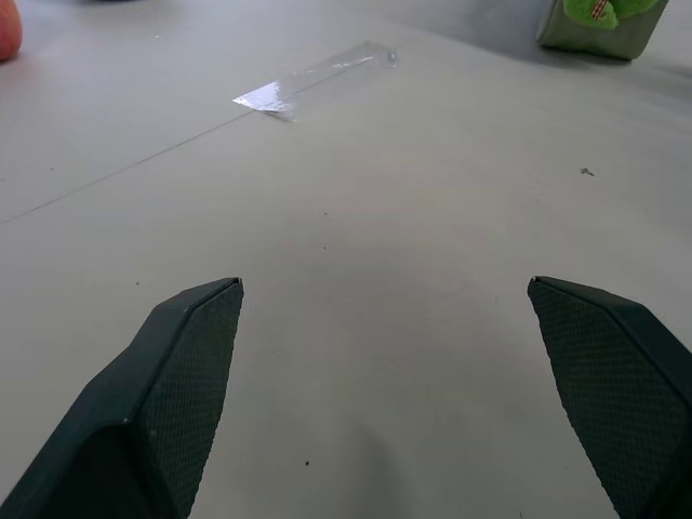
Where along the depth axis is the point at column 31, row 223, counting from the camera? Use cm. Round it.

It's 22 cm away.

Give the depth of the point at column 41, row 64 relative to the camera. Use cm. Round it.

Roughly 35 cm from the viewpoint.

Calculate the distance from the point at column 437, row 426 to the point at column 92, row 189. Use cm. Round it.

Around 22 cm, point to point.

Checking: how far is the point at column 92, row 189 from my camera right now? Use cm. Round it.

I'd estimate 24 cm.

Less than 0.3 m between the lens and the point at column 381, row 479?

yes

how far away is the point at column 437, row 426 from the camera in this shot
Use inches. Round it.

Roughly 5 in from the viewpoint.

